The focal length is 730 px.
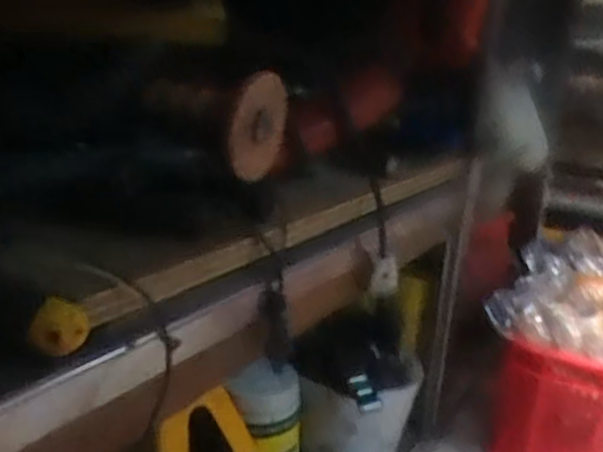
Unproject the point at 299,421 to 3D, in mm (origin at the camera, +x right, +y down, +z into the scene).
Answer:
(-2, 219, 816)

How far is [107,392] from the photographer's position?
376mm

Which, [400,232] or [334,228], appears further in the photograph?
[400,232]

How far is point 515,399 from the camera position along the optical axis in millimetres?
889

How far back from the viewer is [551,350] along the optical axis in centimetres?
87.4

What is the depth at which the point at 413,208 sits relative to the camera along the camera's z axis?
0.745 metres

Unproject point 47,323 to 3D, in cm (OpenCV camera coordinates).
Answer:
(-11.7, 4.5, 33.6)

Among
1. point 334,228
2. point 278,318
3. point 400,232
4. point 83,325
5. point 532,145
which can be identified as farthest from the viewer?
point 532,145

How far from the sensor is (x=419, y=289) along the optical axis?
0.902 meters

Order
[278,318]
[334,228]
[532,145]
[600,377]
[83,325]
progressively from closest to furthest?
[83,325] → [278,318] → [334,228] → [600,377] → [532,145]

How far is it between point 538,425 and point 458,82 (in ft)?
1.406

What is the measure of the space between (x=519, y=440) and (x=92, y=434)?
0.672 m

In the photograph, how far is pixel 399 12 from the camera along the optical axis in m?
0.758

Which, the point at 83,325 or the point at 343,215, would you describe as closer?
the point at 83,325

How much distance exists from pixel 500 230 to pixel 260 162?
81.4 centimetres

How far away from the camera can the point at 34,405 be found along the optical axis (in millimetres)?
332

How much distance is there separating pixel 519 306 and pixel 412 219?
23.0 centimetres

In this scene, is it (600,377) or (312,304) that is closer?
(312,304)

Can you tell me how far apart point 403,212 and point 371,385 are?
20.7cm

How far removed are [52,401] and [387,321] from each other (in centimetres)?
55.9

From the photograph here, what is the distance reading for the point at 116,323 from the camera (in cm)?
38.4

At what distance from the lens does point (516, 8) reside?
934mm

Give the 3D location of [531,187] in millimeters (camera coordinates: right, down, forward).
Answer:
(415, -69, 1322)
